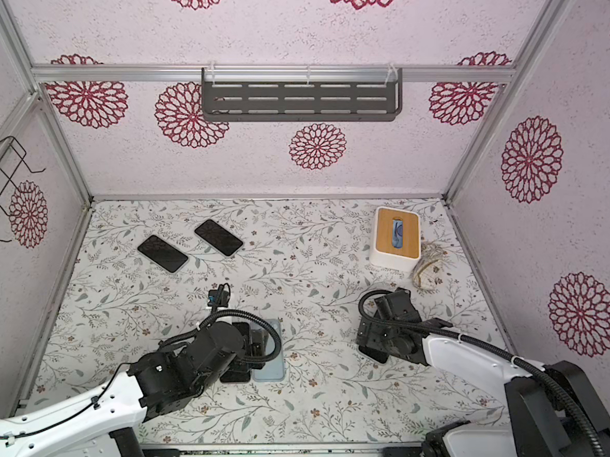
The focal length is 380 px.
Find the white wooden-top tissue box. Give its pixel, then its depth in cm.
(397, 232), 110.5 cm
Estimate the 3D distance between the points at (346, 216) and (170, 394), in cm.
81.5
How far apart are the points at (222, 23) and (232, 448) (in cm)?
92.0
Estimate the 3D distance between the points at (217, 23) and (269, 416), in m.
0.874
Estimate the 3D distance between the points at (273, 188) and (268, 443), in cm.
75.0
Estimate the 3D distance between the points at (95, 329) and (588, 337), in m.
1.088
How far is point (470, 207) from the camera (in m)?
1.216
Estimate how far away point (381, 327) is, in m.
0.843
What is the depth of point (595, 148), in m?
0.764
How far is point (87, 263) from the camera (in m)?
1.081
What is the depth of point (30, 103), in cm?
92.6
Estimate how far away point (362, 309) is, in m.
0.791
